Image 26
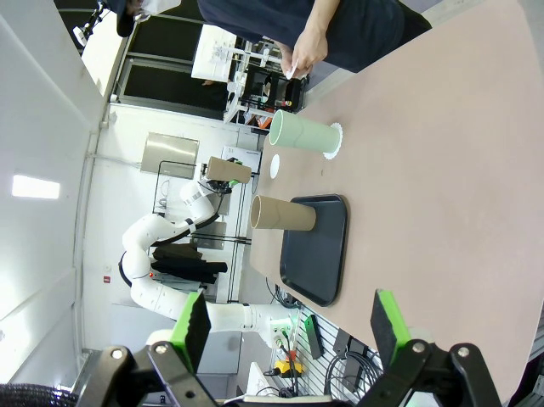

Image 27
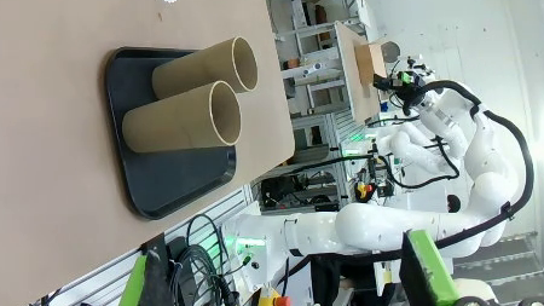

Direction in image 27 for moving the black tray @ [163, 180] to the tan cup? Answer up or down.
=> up
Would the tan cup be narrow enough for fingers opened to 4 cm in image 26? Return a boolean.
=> False
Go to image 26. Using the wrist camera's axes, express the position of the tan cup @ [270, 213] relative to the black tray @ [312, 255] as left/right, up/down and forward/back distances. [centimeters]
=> left: 10.9, up: 10.7, back: 4.7
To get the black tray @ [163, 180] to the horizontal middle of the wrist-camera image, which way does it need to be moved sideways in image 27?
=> right
